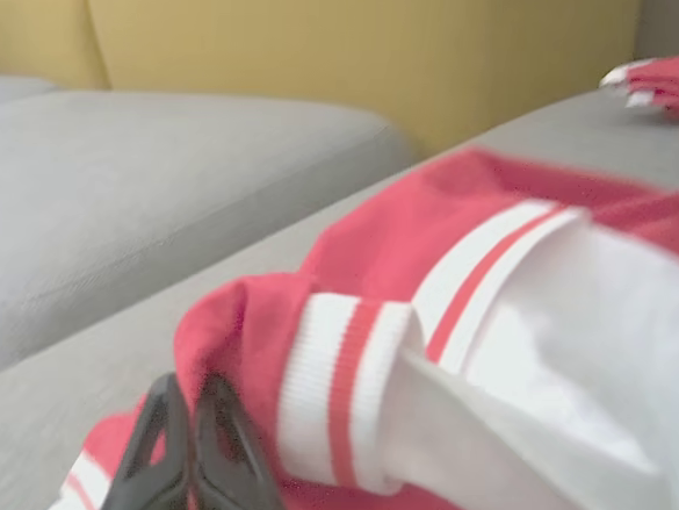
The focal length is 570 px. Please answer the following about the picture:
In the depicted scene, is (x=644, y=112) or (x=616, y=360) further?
(x=644, y=112)

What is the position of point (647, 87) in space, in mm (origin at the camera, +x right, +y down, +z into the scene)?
(200, -109, 458)

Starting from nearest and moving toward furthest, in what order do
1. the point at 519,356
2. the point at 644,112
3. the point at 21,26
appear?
the point at 519,356
the point at 644,112
the point at 21,26

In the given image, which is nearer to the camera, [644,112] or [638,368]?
[638,368]

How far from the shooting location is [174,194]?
556mm

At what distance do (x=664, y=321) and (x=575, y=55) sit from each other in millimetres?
681

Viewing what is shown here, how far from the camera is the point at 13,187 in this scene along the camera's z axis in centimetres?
61.1

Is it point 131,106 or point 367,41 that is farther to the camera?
point 131,106

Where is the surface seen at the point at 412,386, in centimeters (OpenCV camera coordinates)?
(1.0, 1.9, 8.5)

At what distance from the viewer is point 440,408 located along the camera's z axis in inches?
3.35

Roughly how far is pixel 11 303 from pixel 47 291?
1.37 inches

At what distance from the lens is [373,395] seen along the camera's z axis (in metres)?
0.082

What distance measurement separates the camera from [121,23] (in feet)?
4.217

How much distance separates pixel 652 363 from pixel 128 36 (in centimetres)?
135.5

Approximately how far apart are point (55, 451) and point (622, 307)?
0.654ft

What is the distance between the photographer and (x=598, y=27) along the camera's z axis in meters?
0.791

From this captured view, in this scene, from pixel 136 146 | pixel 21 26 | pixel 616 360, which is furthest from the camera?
pixel 21 26

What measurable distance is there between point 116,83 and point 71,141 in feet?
2.520

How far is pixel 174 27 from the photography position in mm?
1126

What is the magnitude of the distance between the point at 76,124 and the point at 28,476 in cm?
75.7

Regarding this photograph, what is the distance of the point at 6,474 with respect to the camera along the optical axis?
0.196 m

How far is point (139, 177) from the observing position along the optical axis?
1.911 feet

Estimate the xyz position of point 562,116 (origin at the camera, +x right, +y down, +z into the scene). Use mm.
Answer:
(173, -108, 534)
